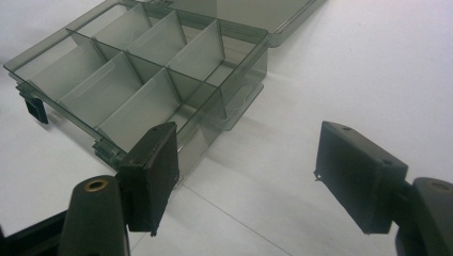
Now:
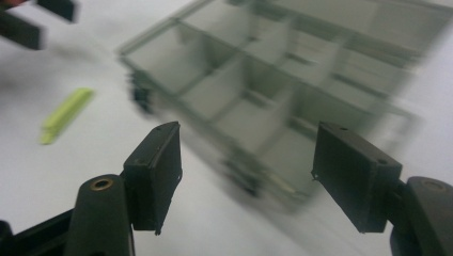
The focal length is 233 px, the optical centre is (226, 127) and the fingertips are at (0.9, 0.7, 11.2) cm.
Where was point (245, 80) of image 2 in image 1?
[135, 76]
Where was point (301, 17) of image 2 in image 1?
[179, 12]
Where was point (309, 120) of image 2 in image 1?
[191, 103]
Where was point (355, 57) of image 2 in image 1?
[230, 41]
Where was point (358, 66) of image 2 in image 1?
[236, 50]
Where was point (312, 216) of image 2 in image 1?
[187, 188]
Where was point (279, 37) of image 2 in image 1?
[163, 33]
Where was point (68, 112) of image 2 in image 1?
out of view
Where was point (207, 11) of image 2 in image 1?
[103, 18]
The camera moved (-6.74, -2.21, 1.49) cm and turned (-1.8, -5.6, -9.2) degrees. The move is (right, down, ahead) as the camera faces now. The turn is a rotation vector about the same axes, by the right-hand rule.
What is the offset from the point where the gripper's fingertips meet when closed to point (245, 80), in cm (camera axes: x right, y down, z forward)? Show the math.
Match in image 1: (135, 76)
Lens distortion: small
Corrected for the turn = (135, 76) rotated by (1.8, 5.6, 9.2) degrees = (169, 58)
Disparity in x = 169 - 245 = -76 px
Pixels from centre = 169 - 226 = -57 px
Depth = (focal length * move right - pixels from centre * move ahead) / disparity = (233 * (-6.74) - (-57) * 1.49) / (-76) = (-1570.42 - (-84.93)) / (-76) = -1485.49 / (-76) = 19.5 cm
Right of the camera = (x - centre x) * depth / focal length = (245 - 226) * 19.5 / 233 = 1.6 cm
Down from the camera = (y - centre y) * depth / focal length = (80 - 127) * 19.5 / 233 = -3.9 cm
Offset = (right, down, depth) - fingertips = (1.6, -3.9, 19.5) - (0.9, 0.7, 11.2) = (0.7, -4.6, 8.3) cm
Between the fingers? no
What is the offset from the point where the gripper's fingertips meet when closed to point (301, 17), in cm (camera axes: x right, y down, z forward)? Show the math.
Match in image 1: (179, 12)
Lens distortion: small
Corrected for the turn = (179, 12) rotated by (1.8, 5.6, 9.2) degrees = (221, 0)
Disparity in x = 221 - 301 = -80 px
Pixels from centre = 221 - 226 = -5 px
Depth = (focal length * move right - pixels from centre * move ahead) / disparity = (233 * (-6.74) - (-5) * 1.49) / (-80) = (-1570.42 - (-7.45)) / (-80) = -1562.97 / (-80) = 19.5 cm
Right of the camera ≈ 6.4 cm
Down from the camera ≈ -9.3 cm
Offset = (right, down, depth) - fingertips = (6.4, -9.3, 19.5) - (0.9, 0.7, 11.2) = (5.5, -10.0, 8.3) cm
Between the fingers? no
